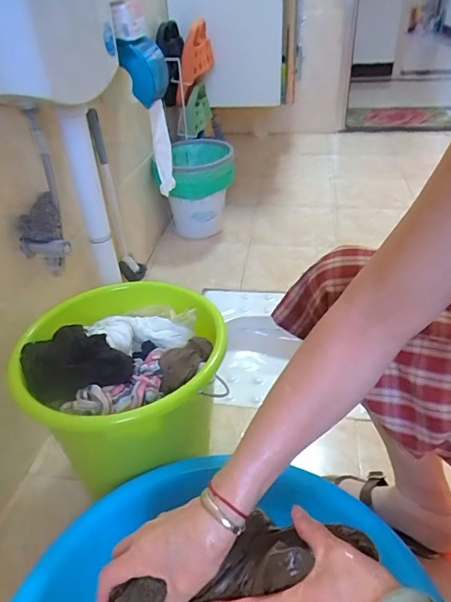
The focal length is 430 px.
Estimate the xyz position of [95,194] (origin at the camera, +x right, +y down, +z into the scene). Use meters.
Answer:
(-0.333, -0.273, 1.099)

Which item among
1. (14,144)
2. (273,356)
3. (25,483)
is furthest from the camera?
(273,356)

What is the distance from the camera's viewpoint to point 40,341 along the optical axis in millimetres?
665

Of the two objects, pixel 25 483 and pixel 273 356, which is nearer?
pixel 25 483

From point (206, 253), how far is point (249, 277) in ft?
0.60

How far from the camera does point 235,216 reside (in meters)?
1.58

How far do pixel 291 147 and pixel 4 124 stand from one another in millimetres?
1676

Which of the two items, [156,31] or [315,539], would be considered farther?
[156,31]

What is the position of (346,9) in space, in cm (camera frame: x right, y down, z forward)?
(58.8, -141.3, 207.7)

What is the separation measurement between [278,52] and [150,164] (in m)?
1.02

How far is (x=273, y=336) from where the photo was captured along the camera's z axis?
1193mm

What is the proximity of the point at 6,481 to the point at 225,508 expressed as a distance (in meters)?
0.57

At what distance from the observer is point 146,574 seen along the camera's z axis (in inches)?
14.43

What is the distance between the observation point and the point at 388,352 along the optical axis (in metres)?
0.39

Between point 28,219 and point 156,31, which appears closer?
point 28,219

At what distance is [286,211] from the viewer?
1624 mm

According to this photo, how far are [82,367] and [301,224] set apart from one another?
3.712 ft

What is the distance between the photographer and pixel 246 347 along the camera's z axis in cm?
118.3

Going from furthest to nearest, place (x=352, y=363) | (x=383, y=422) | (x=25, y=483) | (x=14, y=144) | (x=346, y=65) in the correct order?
(x=346, y=65)
(x=25, y=483)
(x=14, y=144)
(x=383, y=422)
(x=352, y=363)

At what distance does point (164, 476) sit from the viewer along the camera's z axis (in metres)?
0.61

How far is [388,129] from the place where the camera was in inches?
93.08

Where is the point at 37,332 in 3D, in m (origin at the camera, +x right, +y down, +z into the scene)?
(-0.294, 0.049, 0.669)

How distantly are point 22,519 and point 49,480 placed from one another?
79mm
